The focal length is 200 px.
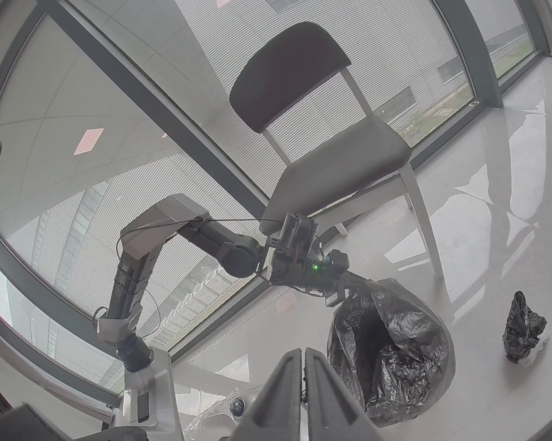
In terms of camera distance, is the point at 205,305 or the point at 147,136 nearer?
the point at 147,136

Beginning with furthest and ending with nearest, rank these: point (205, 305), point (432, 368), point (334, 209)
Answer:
point (205, 305)
point (334, 209)
point (432, 368)

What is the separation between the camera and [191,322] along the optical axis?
1151 millimetres

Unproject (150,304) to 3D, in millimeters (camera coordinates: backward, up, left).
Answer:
(-1056, -482, 779)

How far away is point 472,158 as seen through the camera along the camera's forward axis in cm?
63.6

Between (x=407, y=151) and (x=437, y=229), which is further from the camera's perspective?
(x=437, y=229)

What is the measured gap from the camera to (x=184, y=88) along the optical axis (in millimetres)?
716

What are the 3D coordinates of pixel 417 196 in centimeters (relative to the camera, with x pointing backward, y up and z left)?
(-33.2, 5.4, -27.0)

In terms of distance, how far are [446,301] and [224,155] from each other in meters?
0.951

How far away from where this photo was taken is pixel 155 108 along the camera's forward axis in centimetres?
59.4

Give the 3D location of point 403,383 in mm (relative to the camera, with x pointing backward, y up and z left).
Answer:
(-203, -243, -190)

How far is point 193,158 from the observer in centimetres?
66.8

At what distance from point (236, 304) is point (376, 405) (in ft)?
3.090

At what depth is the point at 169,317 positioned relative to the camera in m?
1.119

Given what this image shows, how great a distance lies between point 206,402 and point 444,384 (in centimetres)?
105.2

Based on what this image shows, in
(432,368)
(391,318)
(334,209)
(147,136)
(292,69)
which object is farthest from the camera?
(147,136)

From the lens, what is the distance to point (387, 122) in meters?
0.838

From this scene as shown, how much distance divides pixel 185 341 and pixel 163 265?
1.900ft

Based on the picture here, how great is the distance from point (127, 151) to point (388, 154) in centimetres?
96.7

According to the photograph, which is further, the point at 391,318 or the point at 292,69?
the point at 292,69

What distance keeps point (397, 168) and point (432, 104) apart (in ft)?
3.145

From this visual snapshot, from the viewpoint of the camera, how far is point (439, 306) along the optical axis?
0.408 metres

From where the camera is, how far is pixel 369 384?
0.241 metres
